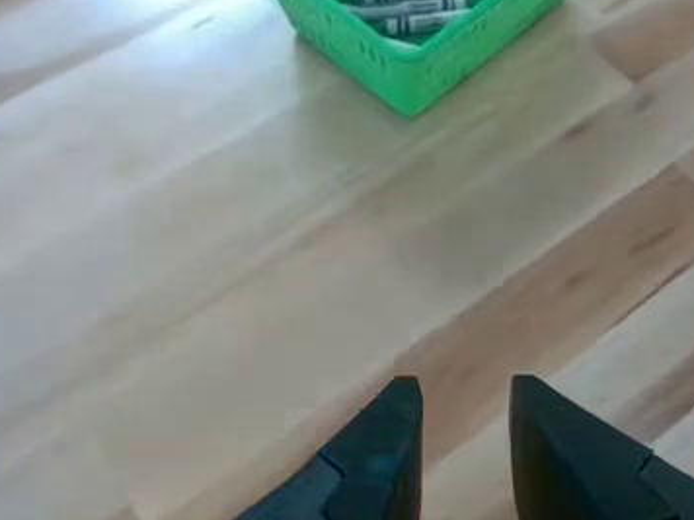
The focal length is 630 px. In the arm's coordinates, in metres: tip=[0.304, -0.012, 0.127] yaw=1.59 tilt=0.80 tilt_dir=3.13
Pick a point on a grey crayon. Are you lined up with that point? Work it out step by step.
Grey crayon: at (406, 8)
Spot straight below the gripper: (429, 513)
Gap right in the picture: about -0.009 m
Gap up in the picture: about 0.246 m
Picture right, in the arm's axes = (cos(yaw), sin(yaw)) = (cos(1.59), sin(1.59)) = (-0.019, 1.000)
Picture up, in the arm's axes = (-sin(yaw), cos(yaw)) = (-1.000, -0.019)
Move = gap right * picture right + gap up * picture up = -0.009 * (-0.019, 1.000) + 0.246 * (-1.000, -0.019) = (-0.246, -0.014) m
Goal = tip + move = (0.304, -0.012) + (-0.246, -0.014) = (0.058, -0.026) m
Length of the move = sqrt((-0.246)^2 + (-0.014)^2) = 0.246 m
Lined up (within 0.02 m)? 0.246 >= 0.02, so no
